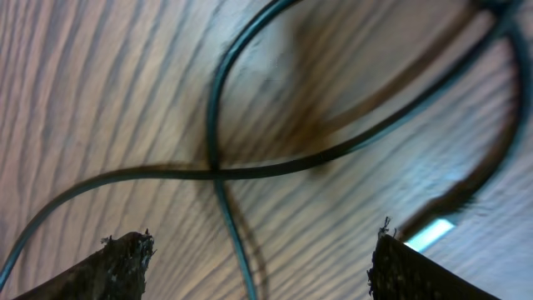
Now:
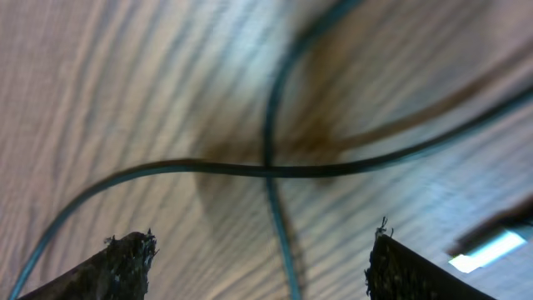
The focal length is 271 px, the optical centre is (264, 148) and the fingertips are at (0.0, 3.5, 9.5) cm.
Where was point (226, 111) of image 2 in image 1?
[172, 118]
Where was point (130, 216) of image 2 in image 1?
[96, 223]
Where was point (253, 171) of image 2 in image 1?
[204, 174]
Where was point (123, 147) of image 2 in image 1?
[82, 158]
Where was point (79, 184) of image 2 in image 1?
[44, 196]
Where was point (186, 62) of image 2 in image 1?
[131, 77]
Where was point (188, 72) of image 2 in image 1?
[134, 85]
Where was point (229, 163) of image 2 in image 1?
[181, 168]
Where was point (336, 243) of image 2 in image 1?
[289, 237]
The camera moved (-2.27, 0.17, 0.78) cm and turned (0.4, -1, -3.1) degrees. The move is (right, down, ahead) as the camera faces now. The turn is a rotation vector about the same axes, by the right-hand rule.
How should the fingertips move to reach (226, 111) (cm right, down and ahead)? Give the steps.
In image 1: (172, 118)
Lens distortion: small
Corrected for the turn = (172, 118) rotated by (-0.4, 1, 3.1) degrees = (179, 115)
Parallax in x = 179 − 226 = -47 px
Pixels from centre = 179 − 264 = -85 px
Depth = (focal length × move right − pixels from centre × move ahead) / parallax = (271 × (-2.27) − (-85) × 0.78) / (-47) = (-615.17 − (-66.3)) / (-47) = -548.87 / (-47) = 11.7 cm
Right of the camera = (x − centre x) × depth / focal length = (226 − 264) × 11.7 / 271 = -1.6 cm
Down from the camera = (y − centre y) × depth / focal length = (111 − 148) × 11.7 / 271 = -1.6 cm
Offset = (right, down, depth) − fingertips = (-1.6, -1.6, 11.7) − (0.0, 3.5, 9.5) = (-1.6, -5.1, 2.2) cm
If I closed now, would that point be between the fingertips? no
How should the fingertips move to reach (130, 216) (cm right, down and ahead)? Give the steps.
In image 1: (96, 223)
Lens distortion: small
Corrected for the turn = (96, 223) rotated by (-0.4, 1, 3.1) degrees = (98, 215)
Parallax in x = 98 − 130 = -32 px
Pixels from centre = 98 − 264 = -166 px
Depth = (focal length × move right − pixels from centre × move ahead) / parallax = (271 × (-2.27) − (-166) × 0.78) / (-32) = (-615.17 − (-129.48)) / (-32) = -485.69 / (-32) = 15.2 cm
Right of the camera = (x − centre x) × depth / focal length = (130 − 264) × 15.2 / 271 = -7.5 cm
Down from the camera = (y − centre y) × depth / focal length = (216 − 148) × 15.2 / 271 = 3.8 cm
Offset = (right, down, depth) − fingertips = (-7.5, 3.8, 15.2) − (0.0, 3.5, 9.5) = (-7.5, 0.3, 5.7) cm
If I closed now, would that point be between the fingertips? no
